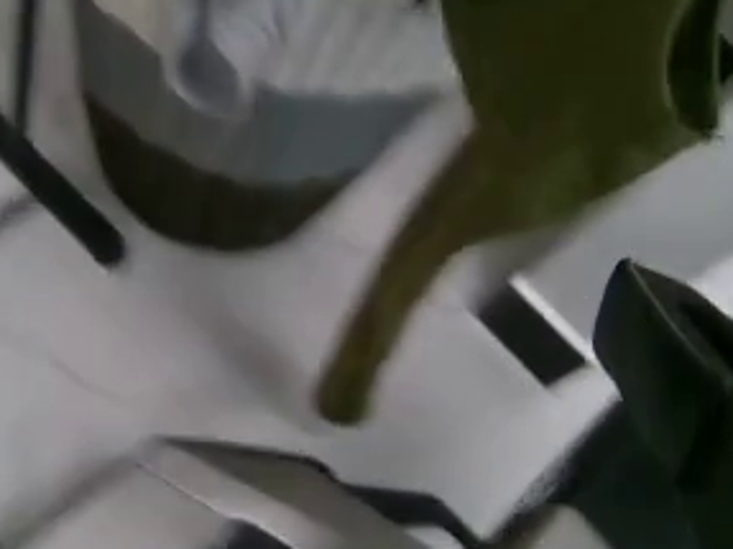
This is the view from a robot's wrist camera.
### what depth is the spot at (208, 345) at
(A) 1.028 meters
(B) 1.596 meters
(A) 1.028 meters

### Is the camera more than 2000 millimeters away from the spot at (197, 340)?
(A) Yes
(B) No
(B) No

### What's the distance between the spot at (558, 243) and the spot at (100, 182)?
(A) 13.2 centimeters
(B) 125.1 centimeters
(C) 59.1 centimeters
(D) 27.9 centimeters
(C) 59.1 centimeters

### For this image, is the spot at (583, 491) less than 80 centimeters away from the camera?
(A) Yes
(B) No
(A) Yes

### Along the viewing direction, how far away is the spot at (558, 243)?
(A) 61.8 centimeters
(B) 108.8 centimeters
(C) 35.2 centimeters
(B) 108.8 centimeters

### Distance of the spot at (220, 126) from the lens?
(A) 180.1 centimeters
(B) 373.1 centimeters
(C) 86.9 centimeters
(C) 86.9 centimeters

